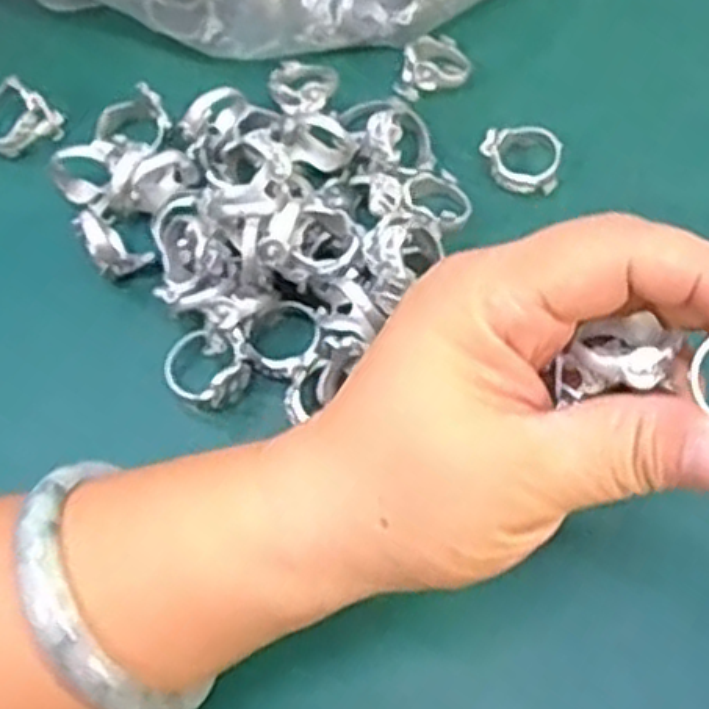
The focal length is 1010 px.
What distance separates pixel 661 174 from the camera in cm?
35.4

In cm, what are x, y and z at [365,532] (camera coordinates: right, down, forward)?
(0.3, 3.9, 22.4)

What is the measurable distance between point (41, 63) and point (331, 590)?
0.256 metres

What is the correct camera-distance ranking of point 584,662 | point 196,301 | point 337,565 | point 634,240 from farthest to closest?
point 196,301
point 584,662
point 337,565
point 634,240

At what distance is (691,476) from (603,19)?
0.238 m

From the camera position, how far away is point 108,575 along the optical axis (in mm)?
243

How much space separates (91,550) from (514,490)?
0.100 meters

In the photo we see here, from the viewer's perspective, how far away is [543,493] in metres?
0.216

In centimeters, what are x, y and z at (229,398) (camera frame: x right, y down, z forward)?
(-3.9, 1.3, 32.9)

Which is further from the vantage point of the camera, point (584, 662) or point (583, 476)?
point (584, 662)

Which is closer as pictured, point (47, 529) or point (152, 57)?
point (47, 529)

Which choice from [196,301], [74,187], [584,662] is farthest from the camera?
[74,187]

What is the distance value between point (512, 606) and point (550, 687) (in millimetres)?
25

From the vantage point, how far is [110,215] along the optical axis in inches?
14.39

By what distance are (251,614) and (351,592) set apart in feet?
0.078

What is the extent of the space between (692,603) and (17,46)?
0.318m

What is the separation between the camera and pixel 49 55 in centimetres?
39.8

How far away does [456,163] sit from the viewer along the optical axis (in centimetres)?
35.9

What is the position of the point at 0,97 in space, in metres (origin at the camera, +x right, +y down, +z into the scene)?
(-0.127, -0.094, 0.380)

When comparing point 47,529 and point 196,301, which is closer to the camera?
point 47,529

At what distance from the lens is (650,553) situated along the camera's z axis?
0.299 metres

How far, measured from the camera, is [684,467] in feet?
0.684

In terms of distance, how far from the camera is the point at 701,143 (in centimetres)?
35.6
